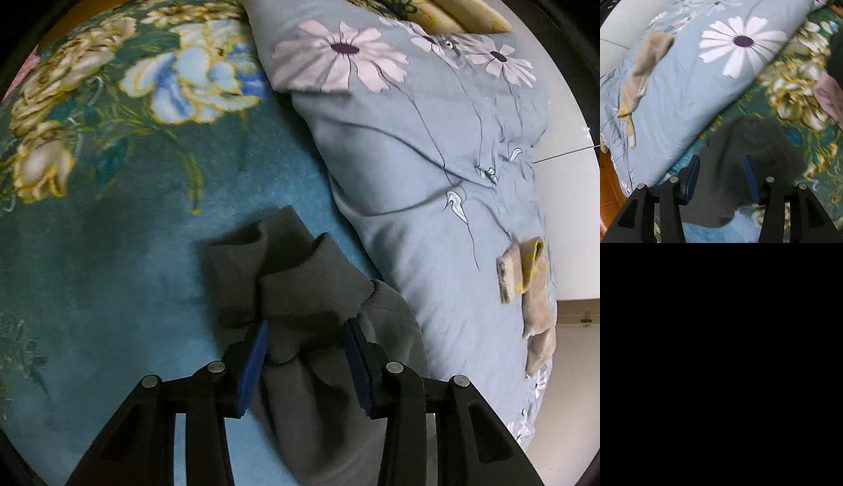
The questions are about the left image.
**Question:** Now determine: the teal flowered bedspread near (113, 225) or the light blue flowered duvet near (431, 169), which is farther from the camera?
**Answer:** the light blue flowered duvet

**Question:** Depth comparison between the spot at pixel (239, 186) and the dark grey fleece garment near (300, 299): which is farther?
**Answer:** the spot at pixel (239, 186)

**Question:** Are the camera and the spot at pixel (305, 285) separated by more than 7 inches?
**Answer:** no

